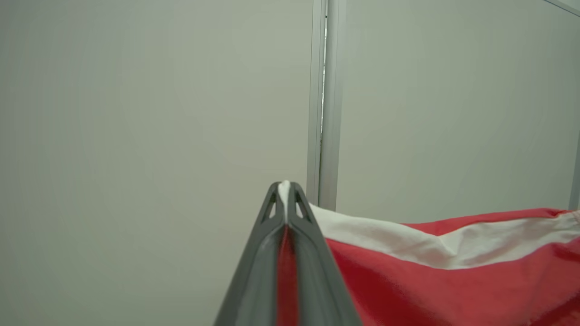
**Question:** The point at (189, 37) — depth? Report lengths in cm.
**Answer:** The camera is 37.8 cm from the point at (189, 37).

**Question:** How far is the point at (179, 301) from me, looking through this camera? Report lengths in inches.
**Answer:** Approximately 16.7 in.

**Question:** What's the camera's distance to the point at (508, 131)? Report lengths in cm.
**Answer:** Approximately 64.8 cm.

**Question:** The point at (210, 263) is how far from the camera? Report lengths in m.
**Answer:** It's roughly 0.437 m from the lens.

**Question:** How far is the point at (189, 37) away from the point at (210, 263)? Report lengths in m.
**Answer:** About 0.421 m apart.

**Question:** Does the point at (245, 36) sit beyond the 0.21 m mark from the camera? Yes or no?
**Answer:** yes

